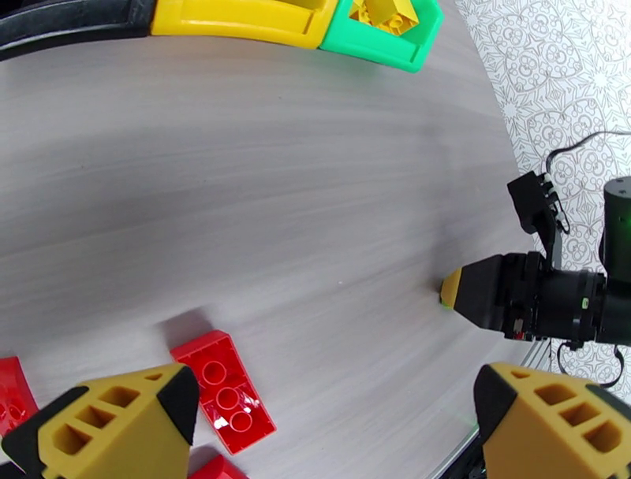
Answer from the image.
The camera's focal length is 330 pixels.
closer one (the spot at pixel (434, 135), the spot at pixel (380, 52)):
the spot at pixel (380, 52)
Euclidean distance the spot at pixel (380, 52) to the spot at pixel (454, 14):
41.6 centimeters
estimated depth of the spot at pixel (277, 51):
22.7 centimeters
